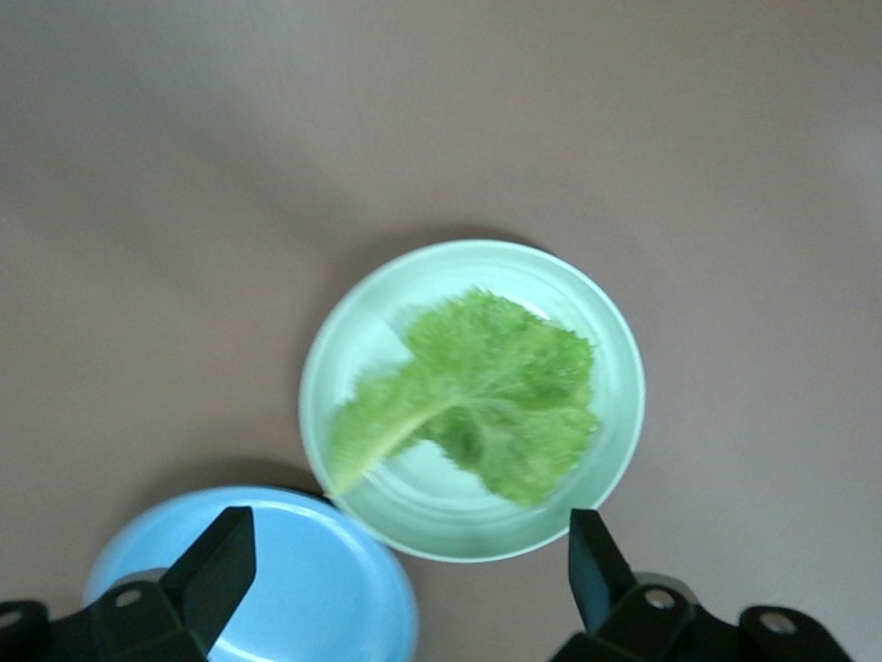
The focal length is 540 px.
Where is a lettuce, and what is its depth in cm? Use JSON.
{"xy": [494, 382], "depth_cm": 31.3}
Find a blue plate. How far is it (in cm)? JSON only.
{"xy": [328, 596], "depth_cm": 35.1}
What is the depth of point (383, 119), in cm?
29.2
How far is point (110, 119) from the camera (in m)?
0.28
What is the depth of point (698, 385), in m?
0.34
